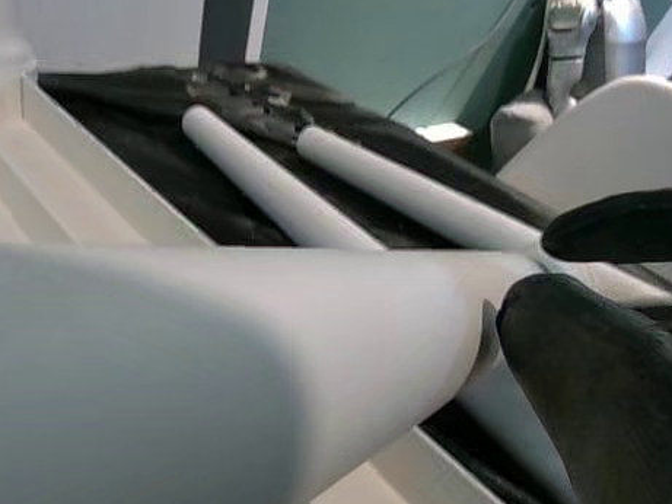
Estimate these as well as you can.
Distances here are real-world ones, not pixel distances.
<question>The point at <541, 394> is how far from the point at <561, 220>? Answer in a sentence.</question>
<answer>That's roughly 122 mm.</answer>
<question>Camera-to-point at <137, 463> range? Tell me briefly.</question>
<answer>Looks like 59 mm.</answer>
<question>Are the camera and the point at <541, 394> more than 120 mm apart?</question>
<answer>No.</answer>
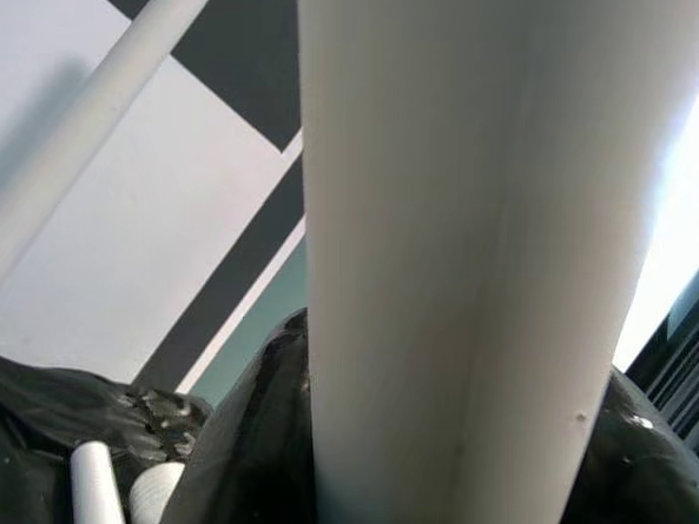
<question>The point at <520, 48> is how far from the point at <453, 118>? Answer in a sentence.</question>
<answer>That's roughly 9 mm.</answer>
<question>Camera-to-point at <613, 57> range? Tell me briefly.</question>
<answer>Looks like 48 mm.</answer>
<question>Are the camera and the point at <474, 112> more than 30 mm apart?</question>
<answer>Yes.</answer>
